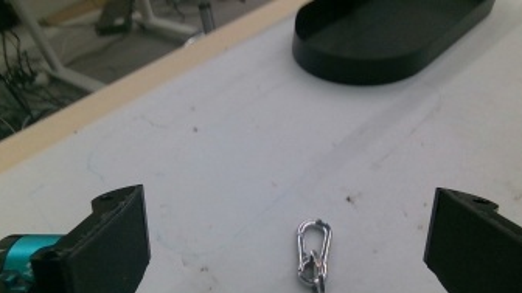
<question>Looking at the picture, what's the actual width of the thin silver metal clip? Tell me briefly.</question>
<answer>I'd say 0.7 in.</answer>
<question>I want to know how far the thin silver metal clip is from the camera. Tell me briefly.</question>
<answer>Depth: 8.5 in.</answer>
